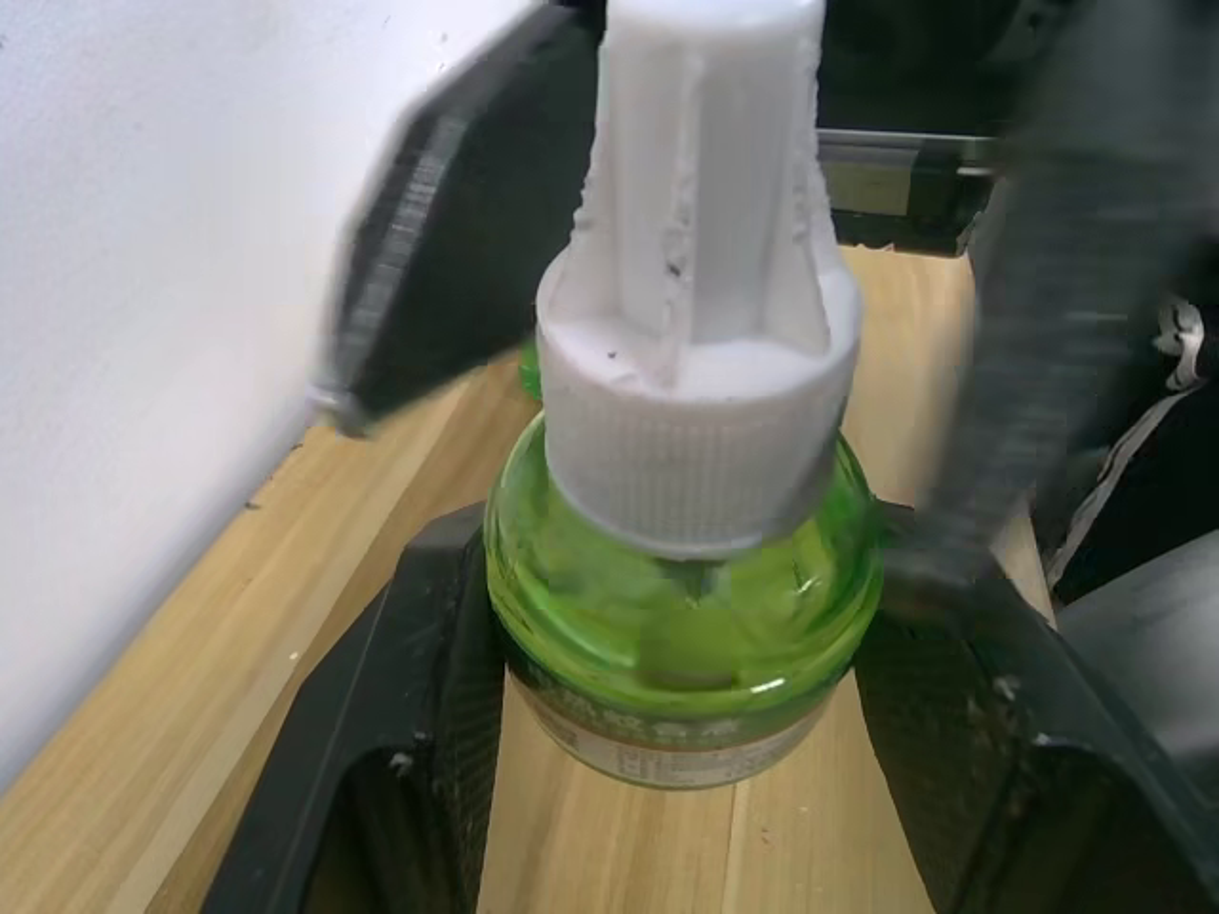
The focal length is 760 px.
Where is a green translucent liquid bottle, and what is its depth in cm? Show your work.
Position in the image: (679, 675)
Opposite edges: (489, 593), (867, 624)
Apparent span = √((867 − 489)² + (624 − 593)²) = 379 px
Real span ≈ 3.5 cm
Distance = focal length × real span ÷ apparent span = 760 × 3.5 ÷ 379 = 7.0 cm
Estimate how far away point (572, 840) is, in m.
0.20
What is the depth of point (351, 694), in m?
0.06
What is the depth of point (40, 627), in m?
0.22
